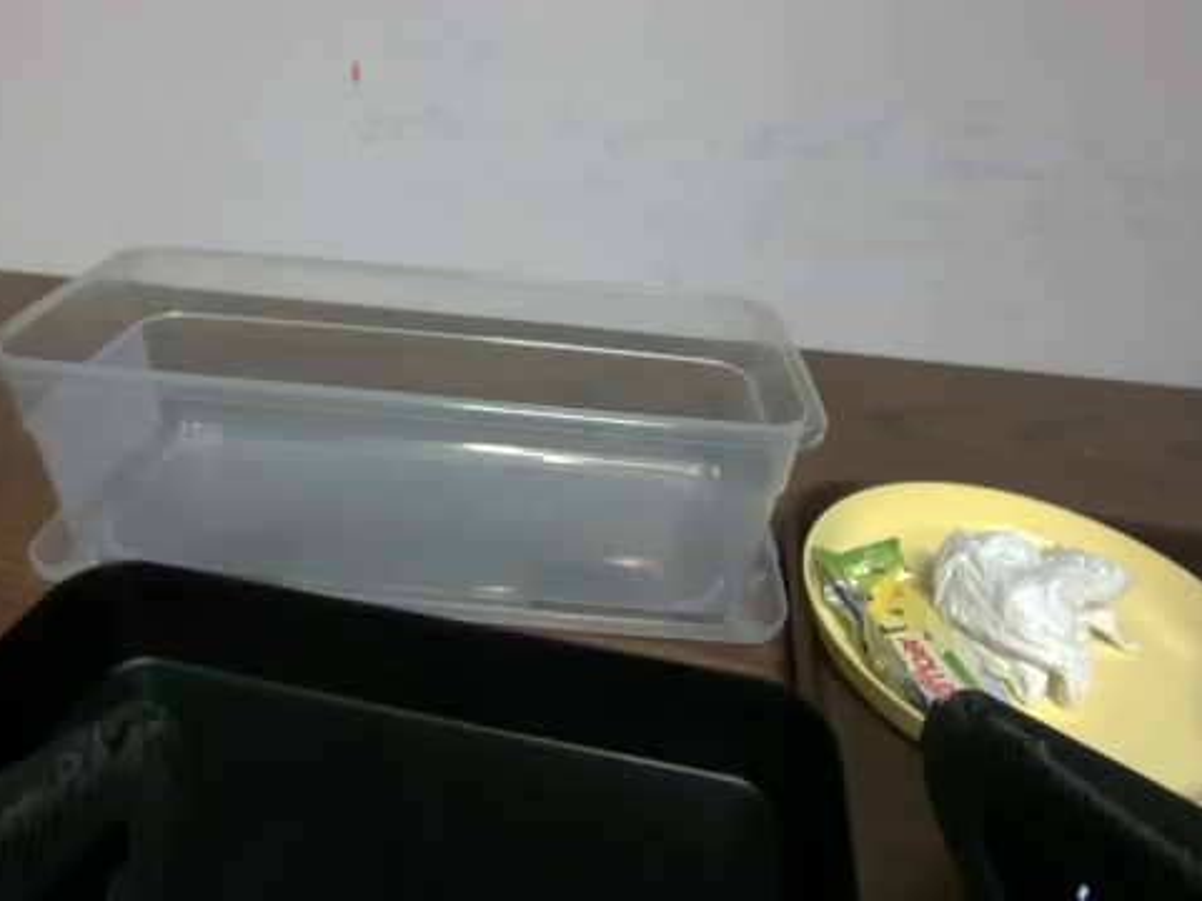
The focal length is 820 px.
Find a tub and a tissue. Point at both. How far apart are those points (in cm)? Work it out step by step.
Tub: at (409, 429), depth ≈ 29.7 cm
Tissue: at (1020, 596), depth ≈ 31.9 cm
Difference in the image plane ≈ 24.6 cm
Depth difference = 31.9 - 29.7 = 2.2 cm
Straight-line distance = √(difference in the image plane² + depth difference²) = √(24.6² + 2.2²) = 24.7 cm
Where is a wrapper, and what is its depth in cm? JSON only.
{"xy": [900, 624], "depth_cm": 33.8}
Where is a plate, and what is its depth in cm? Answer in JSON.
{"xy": [1170, 677], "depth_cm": 33.7}
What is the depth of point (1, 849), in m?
0.065
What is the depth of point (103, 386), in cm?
29.6
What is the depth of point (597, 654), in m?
0.276
